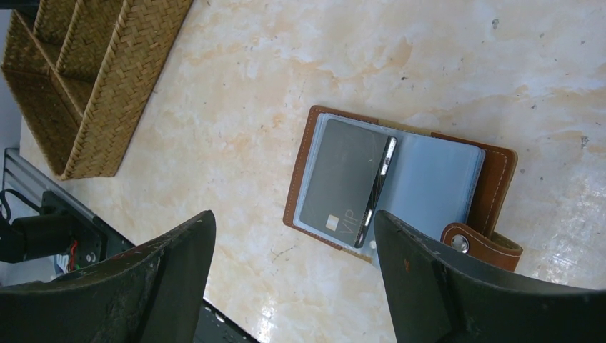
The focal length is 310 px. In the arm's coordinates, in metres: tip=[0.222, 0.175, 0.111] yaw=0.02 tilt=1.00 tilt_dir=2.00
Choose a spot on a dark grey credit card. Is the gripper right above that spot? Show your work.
Dark grey credit card: at (354, 155)
Spot straight below the gripper: (360, 202)
Gap right in the image ≈ -0.004 m
Gap up in the image ≈ 0.034 m
Image right, in the arm's axes = (cos(yaw), sin(yaw)) = (cos(0.02), sin(0.02)) = (1.000, 0.020)
Image up, in the arm's axes = (-sin(yaw), cos(yaw)) = (-0.020, 1.000)
Move = gap right * image right + gap up * image up = -0.004 * (1.000, 0.020) + 0.034 * (-0.020, 1.000) = (-0.005, 0.034) m
Goal = tip + move = (0.222, 0.175) + (-0.005, 0.034) = (0.217, 0.209) m
Distance to move = sqrt((-0.005)^2 + 0.034^2) = 0.034 m
Lined up (within 0.02 m)? 0.034 >= 0.02, so no
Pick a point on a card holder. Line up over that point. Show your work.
Card holder: at (489, 246)
Spot straight below the gripper: (360, 202)
Gap right in the image ≈ 0.080 m
Gap up in the image ≈ -0.014 m
Image right, in the arm's axes = (cos(yaw), sin(yaw)) = (cos(0.02), sin(0.02)) = (1.000, 0.020)
Image up, in the arm's axes = (-sin(yaw), cos(yaw)) = (-0.020, 1.000)
Move = gap right * image right + gap up * image up = 0.080 * (1.000, 0.020) + (-0.014) * (-0.020, 1.000) = (0.080, -0.012) m
Goal = tip + move = (0.222, 0.175) + (0.080, -0.012) = (0.302, 0.163) m
Distance to move = sqrt(0.080^2 + (-0.012)^2) = 0.081 m
Lined up to begin with (within 0.02 m)? 0.081 >= 0.02, so no
